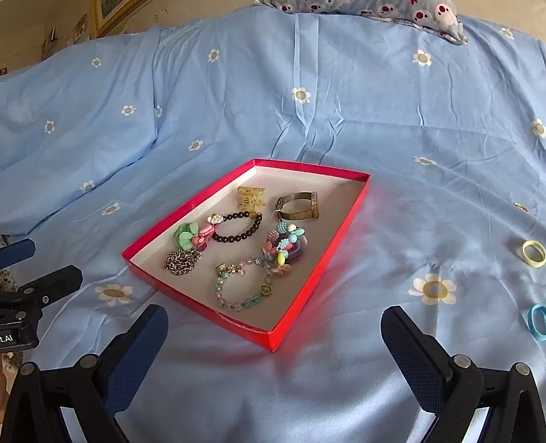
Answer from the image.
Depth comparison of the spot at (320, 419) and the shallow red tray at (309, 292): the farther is the shallow red tray at (309, 292).
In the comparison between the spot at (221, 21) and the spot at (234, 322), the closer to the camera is the spot at (234, 322).
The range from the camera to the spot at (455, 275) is 0.201m.
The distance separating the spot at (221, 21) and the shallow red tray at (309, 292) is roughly 0.826m.
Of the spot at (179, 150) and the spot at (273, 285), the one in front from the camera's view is the spot at (273, 285).
